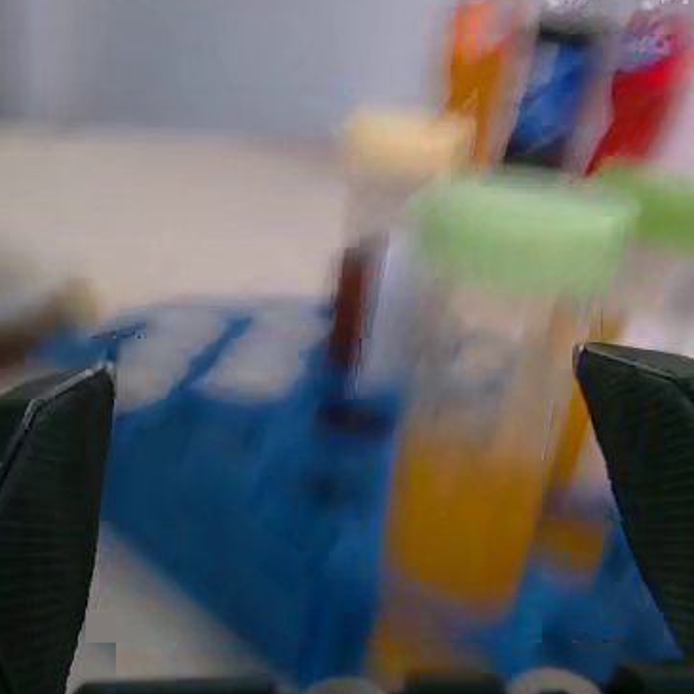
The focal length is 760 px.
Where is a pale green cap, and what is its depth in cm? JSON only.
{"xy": [516, 234], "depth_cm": 10.9}
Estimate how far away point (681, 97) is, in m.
0.621
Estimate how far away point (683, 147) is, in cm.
62.6
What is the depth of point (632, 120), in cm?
62.4
